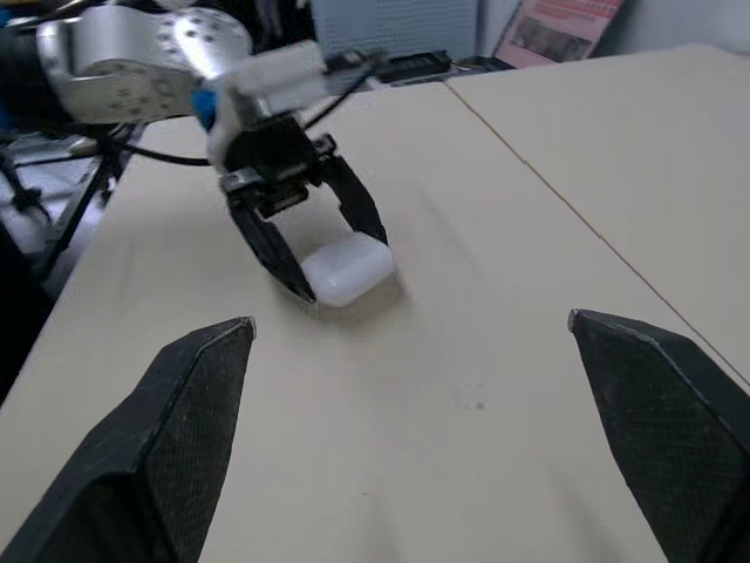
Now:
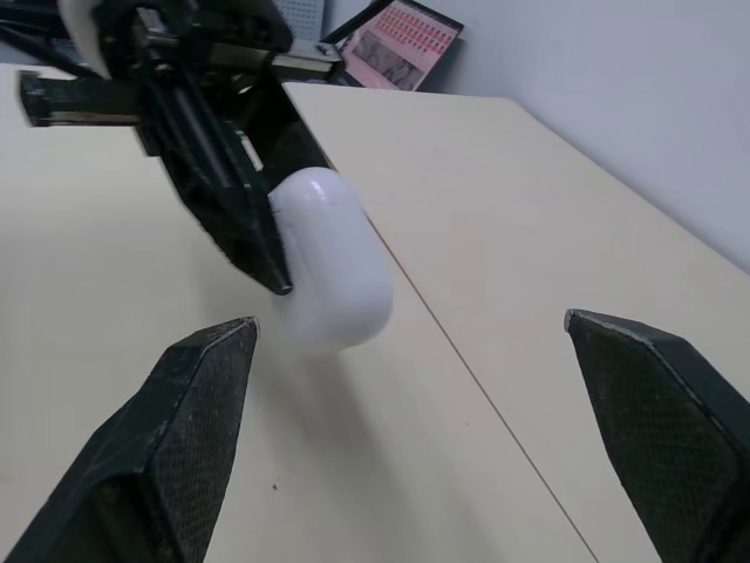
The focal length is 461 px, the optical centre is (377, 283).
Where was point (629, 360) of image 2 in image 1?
on the gripper
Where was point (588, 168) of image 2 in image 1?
out of view
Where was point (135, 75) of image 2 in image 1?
moved
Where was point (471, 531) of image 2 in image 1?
hidden
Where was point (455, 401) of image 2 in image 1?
hidden
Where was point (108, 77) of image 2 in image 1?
moved
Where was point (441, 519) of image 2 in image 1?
hidden
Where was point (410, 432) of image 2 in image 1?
hidden
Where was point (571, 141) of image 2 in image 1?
out of view
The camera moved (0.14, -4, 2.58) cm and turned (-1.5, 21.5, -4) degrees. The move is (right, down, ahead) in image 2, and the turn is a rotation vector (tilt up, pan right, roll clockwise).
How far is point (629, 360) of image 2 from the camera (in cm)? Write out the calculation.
Same point in image 1: it moves with the camera, so can't triangulate
Depth ≈ 7.8 cm
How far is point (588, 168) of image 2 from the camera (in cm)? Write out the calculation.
Same point in image 1: out of view, so can't triangulate
Depth ≈ 65.5 cm
